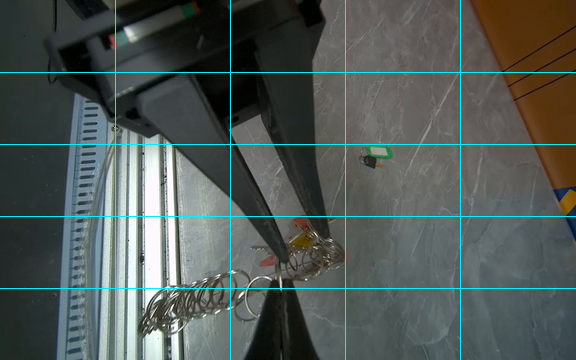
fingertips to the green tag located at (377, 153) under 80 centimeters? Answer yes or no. Yes.
